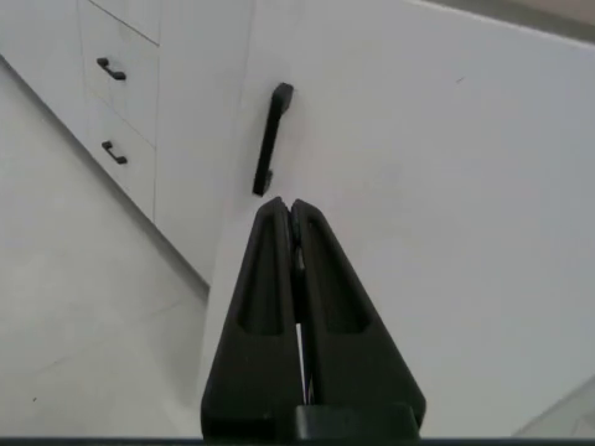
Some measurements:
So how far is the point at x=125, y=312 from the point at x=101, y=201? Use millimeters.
424 millimetres

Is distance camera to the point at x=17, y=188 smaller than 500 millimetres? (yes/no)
No

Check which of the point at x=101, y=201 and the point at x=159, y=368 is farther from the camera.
The point at x=101, y=201

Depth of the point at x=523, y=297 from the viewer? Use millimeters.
411 millimetres

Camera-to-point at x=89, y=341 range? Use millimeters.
811 millimetres

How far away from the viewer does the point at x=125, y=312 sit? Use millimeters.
883 millimetres

